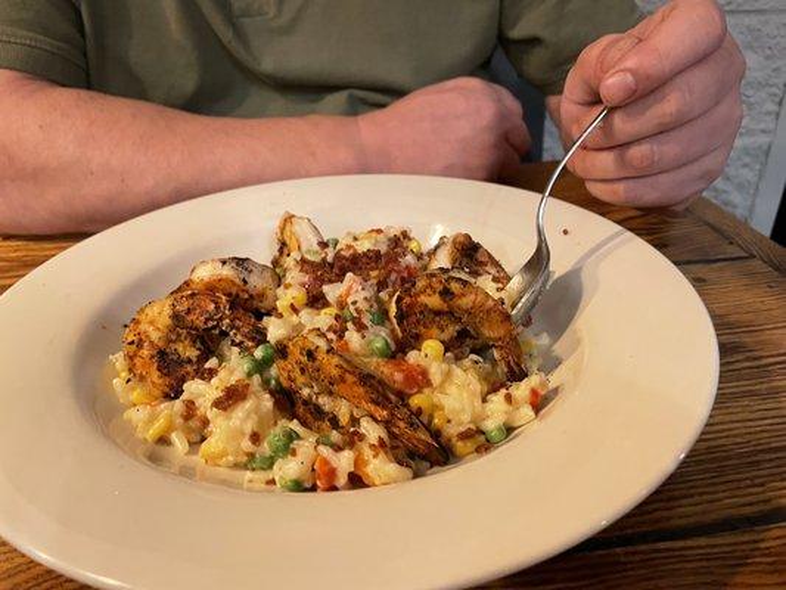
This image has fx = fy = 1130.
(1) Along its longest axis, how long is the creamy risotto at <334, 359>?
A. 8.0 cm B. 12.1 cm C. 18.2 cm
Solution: C
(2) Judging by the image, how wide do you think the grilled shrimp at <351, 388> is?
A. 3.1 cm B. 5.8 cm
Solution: A
